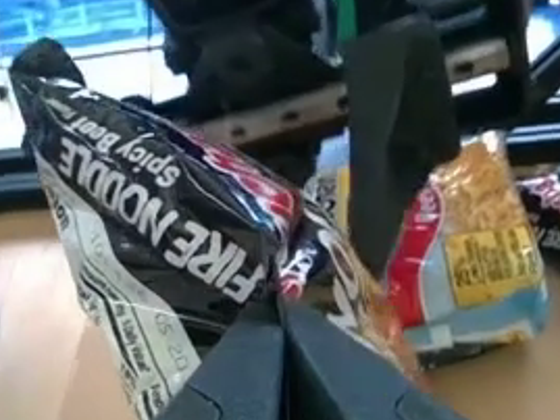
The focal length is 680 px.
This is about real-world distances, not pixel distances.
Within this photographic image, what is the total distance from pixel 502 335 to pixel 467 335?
14mm

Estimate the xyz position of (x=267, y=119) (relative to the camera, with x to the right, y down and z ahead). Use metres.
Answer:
(-0.005, -0.034, 0.254)

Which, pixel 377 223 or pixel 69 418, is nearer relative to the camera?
pixel 377 223

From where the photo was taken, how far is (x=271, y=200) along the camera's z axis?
125 mm

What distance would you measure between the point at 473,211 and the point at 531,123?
222 mm

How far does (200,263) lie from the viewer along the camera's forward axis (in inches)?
4.51

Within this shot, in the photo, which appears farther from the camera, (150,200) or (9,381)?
(9,381)

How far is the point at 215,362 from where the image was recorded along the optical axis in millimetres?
80

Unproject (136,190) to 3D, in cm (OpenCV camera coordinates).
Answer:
(-2.6, -0.4, 12.1)

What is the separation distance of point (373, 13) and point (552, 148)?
0.47 metres

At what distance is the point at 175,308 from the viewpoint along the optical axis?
0.12 meters

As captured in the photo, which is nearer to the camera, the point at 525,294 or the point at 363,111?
the point at 363,111

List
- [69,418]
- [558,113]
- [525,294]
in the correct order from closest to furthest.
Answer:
[525,294]
[69,418]
[558,113]

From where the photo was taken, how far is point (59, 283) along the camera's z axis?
41.9cm

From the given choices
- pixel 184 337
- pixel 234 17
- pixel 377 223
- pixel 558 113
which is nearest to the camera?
pixel 184 337

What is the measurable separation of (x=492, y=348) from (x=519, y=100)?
15.5cm

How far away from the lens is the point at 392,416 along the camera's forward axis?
0.225 feet

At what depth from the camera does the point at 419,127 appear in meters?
0.23

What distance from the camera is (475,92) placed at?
252 mm

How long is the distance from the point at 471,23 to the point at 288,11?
63 mm

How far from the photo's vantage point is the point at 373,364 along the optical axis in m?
0.08

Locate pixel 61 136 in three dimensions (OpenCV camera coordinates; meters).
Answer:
(-0.043, -0.014, 0.128)

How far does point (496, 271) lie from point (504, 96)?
81 mm
